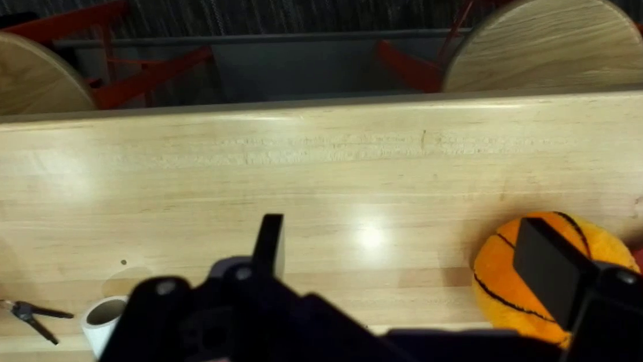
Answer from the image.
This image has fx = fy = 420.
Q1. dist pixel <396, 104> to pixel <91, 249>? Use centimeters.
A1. 35 centimeters

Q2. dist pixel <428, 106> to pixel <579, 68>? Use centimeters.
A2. 49 centimeters

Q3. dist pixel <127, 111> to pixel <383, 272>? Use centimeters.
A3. 32 centimeters

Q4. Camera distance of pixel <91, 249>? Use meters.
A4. 0.46 meters

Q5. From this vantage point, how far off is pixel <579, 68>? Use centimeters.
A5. 73 centimeters

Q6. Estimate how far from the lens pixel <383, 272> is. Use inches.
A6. 19 inches

